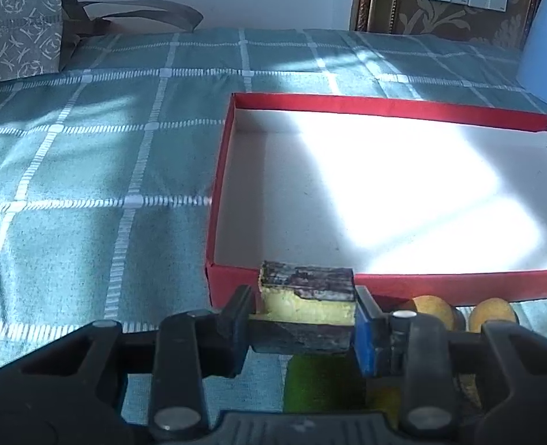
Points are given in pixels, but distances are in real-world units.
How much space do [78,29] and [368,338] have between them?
542 millimetres

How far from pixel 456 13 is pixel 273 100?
52.9 centimetres

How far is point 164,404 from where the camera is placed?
0.07 m

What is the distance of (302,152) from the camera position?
325mm

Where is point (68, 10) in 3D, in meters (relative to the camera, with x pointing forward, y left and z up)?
(0.418, 0.245, 0.241)

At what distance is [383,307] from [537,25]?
1.601 ft

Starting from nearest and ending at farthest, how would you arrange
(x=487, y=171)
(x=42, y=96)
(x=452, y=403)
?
(x=452, y=403)
(x=487, y=171)
(x=42, y=96)

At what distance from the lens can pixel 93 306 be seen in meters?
0.21

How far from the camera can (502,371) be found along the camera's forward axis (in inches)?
2.79

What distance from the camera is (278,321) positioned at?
0.13m

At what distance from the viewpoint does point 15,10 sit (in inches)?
14.75

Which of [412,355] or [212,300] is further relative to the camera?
[212,300]

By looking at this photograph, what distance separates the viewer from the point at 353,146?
0.33 metres

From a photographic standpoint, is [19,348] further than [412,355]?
Yes

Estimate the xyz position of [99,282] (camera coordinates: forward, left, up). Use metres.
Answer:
(0.223, 0.096, -0.034)

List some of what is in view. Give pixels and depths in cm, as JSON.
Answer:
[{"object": "shallow red cardboard tray", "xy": [432, 278], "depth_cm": 19.9}]

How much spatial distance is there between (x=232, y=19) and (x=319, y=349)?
26.12 inches

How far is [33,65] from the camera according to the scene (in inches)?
15.68
